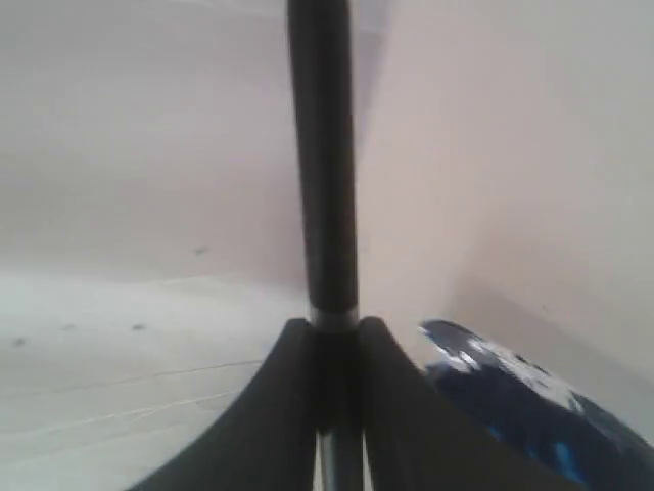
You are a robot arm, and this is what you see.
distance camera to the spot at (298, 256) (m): 0.582
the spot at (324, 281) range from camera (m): 0.093
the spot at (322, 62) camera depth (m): 0.079
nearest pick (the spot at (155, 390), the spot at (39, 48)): spot at (39, 48)
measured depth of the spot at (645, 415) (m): 0.237
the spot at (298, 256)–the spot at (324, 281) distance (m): 0.490
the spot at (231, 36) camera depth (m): 0.410
